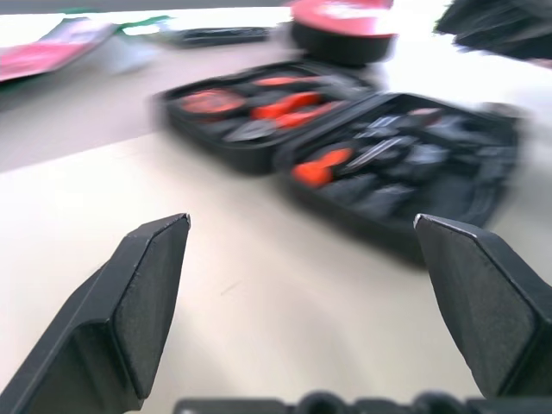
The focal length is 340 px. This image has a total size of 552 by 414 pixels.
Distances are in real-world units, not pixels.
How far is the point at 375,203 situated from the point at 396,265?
0.04m

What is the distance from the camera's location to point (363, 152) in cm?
26.9

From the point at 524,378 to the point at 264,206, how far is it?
184 millimetres

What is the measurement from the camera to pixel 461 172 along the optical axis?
0.28 metres

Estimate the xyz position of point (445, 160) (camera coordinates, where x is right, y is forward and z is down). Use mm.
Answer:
(142, 284, -41)

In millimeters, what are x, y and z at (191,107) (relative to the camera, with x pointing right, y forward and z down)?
(-72, 295, -89)

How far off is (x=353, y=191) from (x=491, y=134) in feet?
0.68

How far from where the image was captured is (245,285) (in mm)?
181

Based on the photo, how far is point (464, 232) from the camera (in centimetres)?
8.0

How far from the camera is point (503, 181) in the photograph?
243mm

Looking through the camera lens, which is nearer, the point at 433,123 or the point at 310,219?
the point at 310,219

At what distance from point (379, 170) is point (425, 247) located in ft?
0.56

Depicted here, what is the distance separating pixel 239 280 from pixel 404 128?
215 millimetres

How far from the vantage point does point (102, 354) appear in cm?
6.0

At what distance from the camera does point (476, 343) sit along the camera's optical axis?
7.4 cm

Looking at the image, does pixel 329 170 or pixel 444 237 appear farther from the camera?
pixel 329 170

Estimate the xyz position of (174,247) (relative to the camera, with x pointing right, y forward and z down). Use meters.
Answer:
(-0.027, 0.091, 0.010)

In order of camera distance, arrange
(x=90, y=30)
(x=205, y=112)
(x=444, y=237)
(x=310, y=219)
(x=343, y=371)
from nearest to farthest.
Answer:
1. (x=444, y=237)
2. (x=343, y=371)
3. (x=310, y=219)
4. (x=205, y=112)
5. (x=90, y=30)

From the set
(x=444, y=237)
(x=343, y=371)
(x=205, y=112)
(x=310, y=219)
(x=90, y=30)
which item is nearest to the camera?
(x=444, y=237)

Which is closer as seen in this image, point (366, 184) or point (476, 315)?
point (476, 315)

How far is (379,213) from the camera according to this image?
0.659 ft

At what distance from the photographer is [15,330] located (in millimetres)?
150
